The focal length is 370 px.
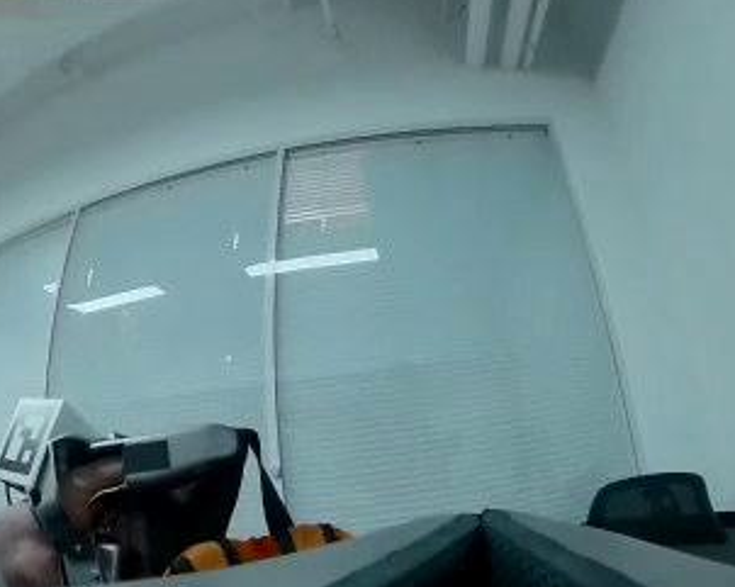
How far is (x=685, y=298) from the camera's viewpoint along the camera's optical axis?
92.6cm

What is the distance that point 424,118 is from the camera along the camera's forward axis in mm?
1461

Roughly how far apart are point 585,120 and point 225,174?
1.532m

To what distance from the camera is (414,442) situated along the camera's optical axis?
3.364 feet

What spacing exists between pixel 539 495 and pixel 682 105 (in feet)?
4.318

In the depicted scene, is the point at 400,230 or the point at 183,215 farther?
the point at 183,215

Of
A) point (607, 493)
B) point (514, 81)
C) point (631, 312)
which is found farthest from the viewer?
point (514, 81)

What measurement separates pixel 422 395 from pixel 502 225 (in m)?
0.654

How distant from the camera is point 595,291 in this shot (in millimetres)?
1071

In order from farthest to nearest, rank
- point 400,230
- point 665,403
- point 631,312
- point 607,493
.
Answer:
point 400,230
point 631,312
point 665,403
point 607,493

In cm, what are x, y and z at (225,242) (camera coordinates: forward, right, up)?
(143.8, -53.9, 19.3)

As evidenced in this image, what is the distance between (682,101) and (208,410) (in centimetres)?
182.8

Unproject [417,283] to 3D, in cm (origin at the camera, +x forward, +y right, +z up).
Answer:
(120.8, 16.0, 3.3)

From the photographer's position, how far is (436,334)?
1130mm

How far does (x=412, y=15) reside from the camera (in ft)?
5.840

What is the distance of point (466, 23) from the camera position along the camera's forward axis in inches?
66.50

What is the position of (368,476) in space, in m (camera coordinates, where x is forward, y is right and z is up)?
(1.019, -0.017, -0.527)

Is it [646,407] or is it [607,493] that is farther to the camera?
[646,407]

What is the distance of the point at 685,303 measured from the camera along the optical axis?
3.042 feet

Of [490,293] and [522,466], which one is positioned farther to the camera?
[490,293]

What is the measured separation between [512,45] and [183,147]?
5.065 ft

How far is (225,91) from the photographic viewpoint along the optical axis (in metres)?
1.814

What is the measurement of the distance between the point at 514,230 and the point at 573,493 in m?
0.897
